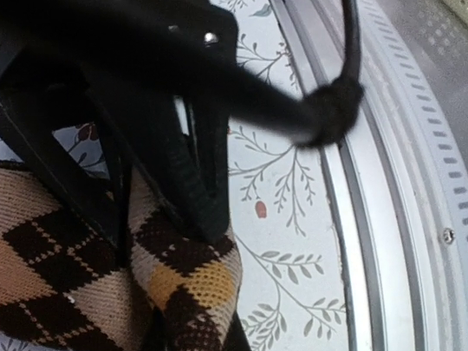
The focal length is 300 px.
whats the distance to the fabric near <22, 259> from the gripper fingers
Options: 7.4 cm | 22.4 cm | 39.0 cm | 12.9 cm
7.4 cm
